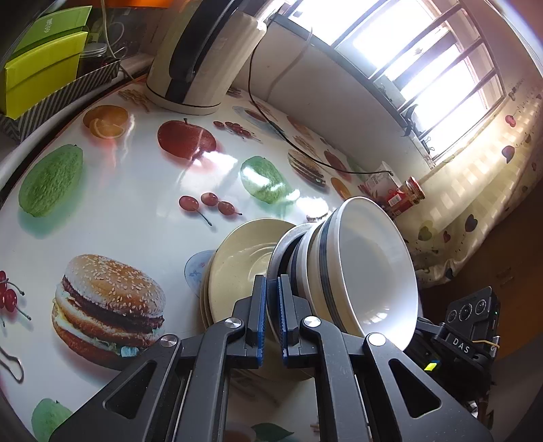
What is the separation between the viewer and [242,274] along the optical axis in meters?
0.16

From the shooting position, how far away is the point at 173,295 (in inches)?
5.73

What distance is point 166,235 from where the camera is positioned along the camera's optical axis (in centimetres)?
16.7

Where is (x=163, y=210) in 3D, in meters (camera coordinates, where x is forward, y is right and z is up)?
(0.175, -0.099, 0.016)

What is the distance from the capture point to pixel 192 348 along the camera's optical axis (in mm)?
63

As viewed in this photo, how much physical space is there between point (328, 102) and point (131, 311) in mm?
587

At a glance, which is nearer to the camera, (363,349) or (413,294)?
(363,349)

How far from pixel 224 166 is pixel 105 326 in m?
0.22

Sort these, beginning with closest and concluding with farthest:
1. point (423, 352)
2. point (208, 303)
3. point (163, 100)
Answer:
point (208, 303) < point (423, 352) < point (163, 100)

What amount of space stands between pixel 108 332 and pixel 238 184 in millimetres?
211

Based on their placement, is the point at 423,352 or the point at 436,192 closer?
the point at 423,352

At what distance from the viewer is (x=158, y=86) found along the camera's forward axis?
21.8 centimetres

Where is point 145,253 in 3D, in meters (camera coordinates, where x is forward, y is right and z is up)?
(0.147, -0.102, -0.021)

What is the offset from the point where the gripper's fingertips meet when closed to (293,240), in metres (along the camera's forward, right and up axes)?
(0.015, 0.017, 0.026)

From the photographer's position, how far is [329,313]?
0.10 metres

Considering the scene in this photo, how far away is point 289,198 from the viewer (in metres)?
0.29

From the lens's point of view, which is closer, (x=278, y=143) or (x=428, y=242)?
(x=278, y=143)

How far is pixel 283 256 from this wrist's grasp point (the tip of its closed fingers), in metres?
0.02

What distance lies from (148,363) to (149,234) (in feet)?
0.43

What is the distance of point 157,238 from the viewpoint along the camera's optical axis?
16.1 cm

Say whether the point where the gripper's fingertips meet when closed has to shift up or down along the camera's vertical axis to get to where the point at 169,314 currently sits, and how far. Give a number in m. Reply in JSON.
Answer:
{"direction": "down", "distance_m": 0.031}

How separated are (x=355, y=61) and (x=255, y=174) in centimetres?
46.5

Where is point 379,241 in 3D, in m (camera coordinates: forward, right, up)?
(0.154, 0.090, -0.011)

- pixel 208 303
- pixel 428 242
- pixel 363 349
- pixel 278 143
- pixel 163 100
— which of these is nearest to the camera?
pixel 363 349

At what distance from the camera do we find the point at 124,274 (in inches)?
5.08

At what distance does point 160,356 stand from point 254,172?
25.7cm

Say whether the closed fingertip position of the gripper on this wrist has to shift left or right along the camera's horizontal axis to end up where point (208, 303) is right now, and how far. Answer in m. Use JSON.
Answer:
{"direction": "left", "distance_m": 0.042}
